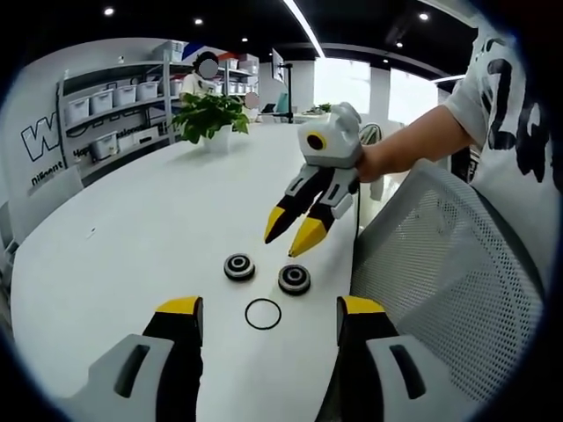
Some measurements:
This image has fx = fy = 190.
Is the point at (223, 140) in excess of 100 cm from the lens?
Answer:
no
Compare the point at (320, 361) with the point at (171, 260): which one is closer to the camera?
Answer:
the point at (320, 361)
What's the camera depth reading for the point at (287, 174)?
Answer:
55.7 cm
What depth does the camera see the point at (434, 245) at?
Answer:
16.5 cm
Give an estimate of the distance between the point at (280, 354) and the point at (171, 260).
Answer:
22.3 cm
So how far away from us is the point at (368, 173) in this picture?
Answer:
24.9 cm
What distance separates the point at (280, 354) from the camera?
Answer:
15.8 cm
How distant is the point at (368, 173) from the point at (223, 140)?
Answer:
71.7 cm
